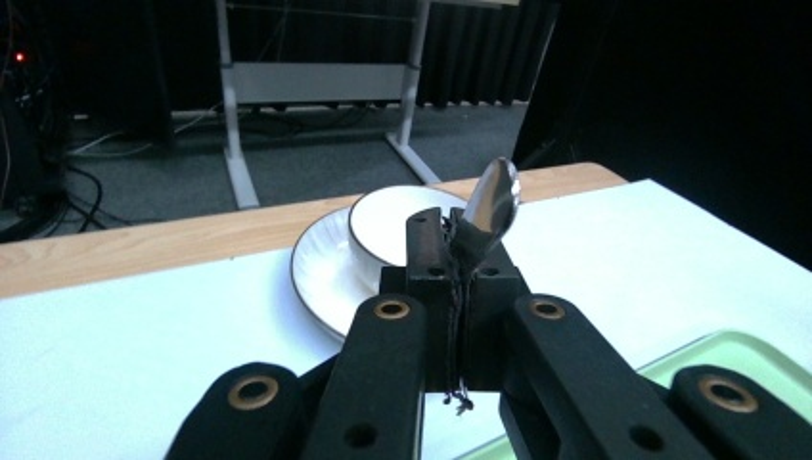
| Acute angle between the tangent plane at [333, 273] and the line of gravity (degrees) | 77 degrees |
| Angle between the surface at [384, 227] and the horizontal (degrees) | 54 degrees |
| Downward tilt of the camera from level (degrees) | 35 degrees |
